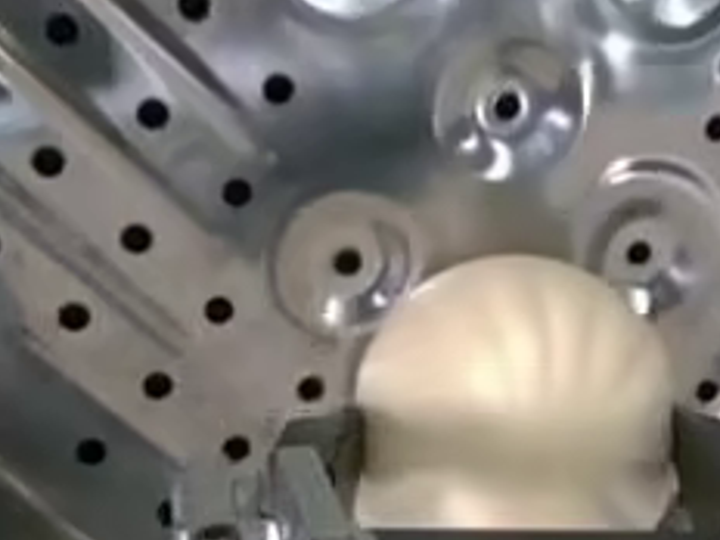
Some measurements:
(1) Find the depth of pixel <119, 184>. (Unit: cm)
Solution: 22.7
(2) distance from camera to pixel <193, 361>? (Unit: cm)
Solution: 24.3
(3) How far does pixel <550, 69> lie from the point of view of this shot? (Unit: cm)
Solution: 22.7
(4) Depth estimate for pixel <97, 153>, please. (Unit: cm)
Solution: 22.4
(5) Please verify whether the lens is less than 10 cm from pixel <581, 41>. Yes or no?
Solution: No
